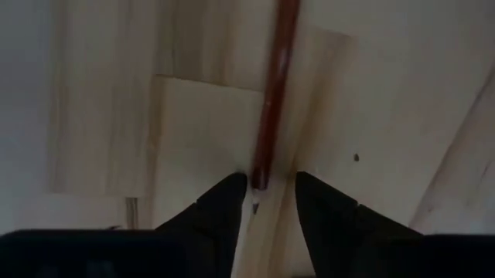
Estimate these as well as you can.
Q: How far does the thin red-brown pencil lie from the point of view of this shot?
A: 7.9 centimetres.
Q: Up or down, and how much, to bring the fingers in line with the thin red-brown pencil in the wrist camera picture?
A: 4.3 centimetres up.
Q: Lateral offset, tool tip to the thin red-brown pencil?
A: 0.3 centimetres left.
